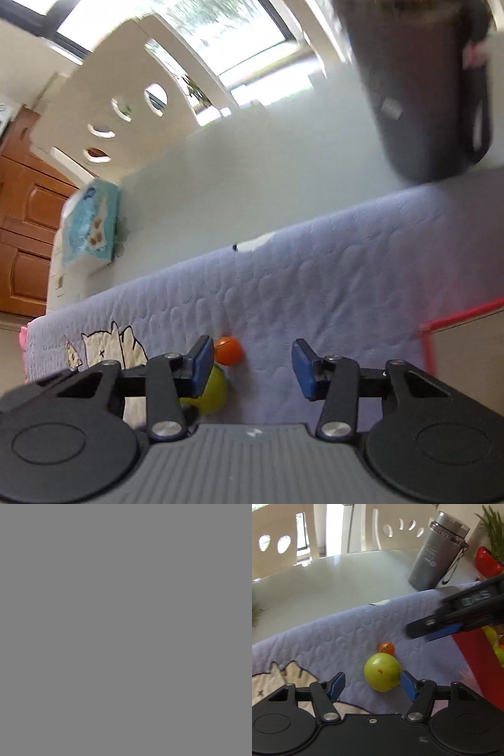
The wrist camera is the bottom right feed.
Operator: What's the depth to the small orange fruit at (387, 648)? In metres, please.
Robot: 0.190 m
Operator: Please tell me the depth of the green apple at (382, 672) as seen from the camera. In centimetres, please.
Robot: 15.2 cm
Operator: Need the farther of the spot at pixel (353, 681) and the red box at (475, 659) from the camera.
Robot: the red box at (475, 659)
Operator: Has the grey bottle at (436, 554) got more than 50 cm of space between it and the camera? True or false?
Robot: false
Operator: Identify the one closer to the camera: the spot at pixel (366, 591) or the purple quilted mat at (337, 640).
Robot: the purple quilted mat at (337, 640)
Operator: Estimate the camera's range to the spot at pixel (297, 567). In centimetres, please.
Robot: 28.7 cm
